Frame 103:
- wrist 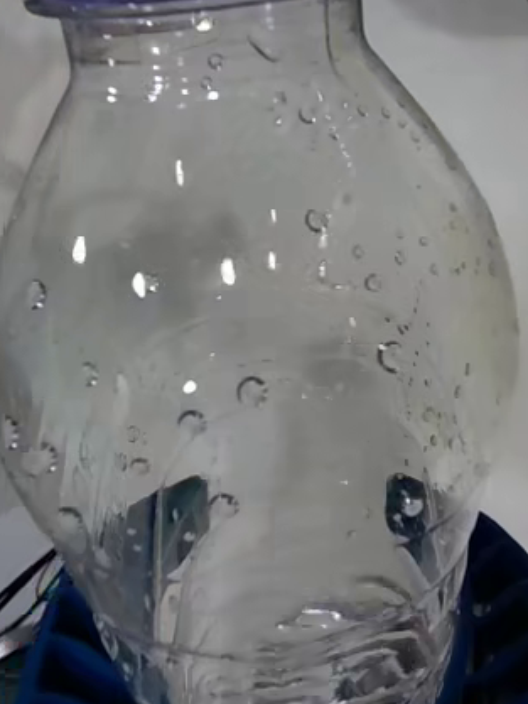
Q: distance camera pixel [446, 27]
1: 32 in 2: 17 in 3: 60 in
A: 2
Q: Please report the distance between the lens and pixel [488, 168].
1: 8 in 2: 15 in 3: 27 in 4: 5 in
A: 2
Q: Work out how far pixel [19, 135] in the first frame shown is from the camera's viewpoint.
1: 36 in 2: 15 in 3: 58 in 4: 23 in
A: 4
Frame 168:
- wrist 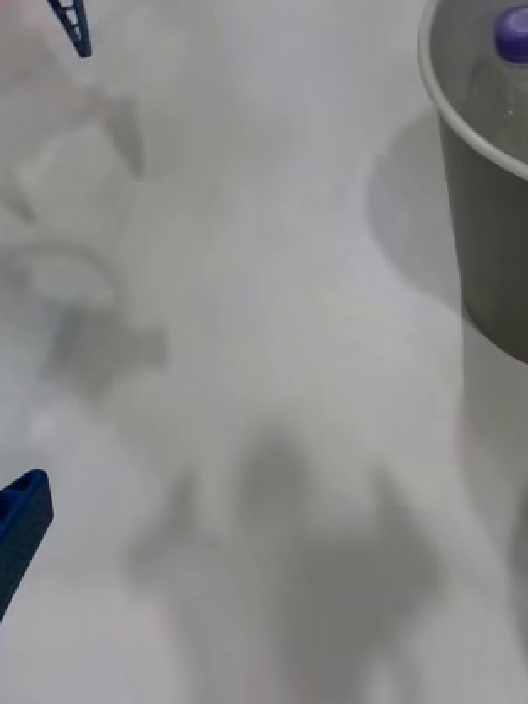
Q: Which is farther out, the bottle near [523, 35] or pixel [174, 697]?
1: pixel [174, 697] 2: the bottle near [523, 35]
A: 1
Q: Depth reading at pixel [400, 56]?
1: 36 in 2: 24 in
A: 2
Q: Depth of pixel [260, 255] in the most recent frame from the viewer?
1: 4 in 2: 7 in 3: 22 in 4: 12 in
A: 3
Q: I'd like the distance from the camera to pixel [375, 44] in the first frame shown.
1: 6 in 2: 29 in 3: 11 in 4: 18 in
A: 4
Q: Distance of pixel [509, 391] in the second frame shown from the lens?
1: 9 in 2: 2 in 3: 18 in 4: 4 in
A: 3
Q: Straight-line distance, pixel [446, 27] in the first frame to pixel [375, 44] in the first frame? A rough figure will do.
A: 2 in.
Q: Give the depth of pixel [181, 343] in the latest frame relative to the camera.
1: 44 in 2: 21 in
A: 2
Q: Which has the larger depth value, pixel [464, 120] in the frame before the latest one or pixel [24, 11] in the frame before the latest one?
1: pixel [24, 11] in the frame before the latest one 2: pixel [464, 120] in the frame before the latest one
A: 1
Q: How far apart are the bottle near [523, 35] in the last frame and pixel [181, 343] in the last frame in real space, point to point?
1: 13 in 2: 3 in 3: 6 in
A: 1
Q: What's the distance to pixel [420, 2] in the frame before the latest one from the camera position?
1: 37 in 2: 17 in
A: 2
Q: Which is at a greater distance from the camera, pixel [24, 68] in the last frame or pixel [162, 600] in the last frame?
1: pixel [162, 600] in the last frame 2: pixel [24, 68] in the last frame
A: 2
